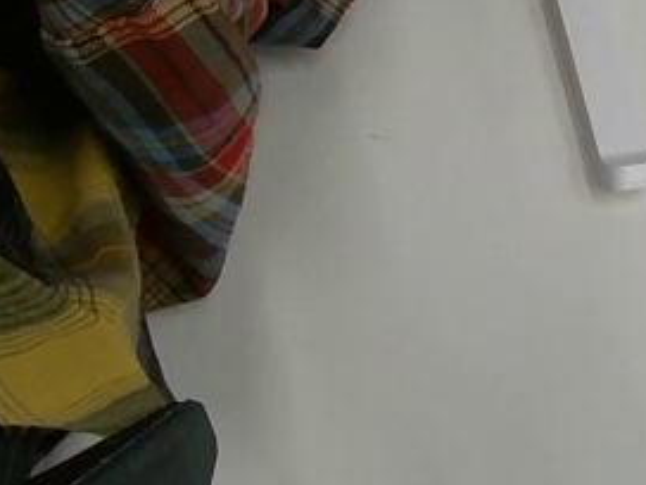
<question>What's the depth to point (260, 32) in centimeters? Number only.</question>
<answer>53.9</answer>
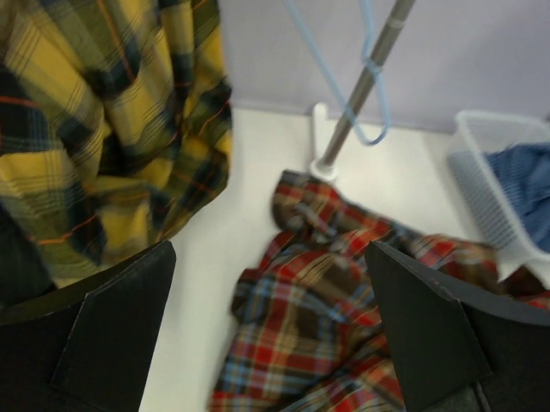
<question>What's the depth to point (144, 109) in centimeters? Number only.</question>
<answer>33.9</answer>
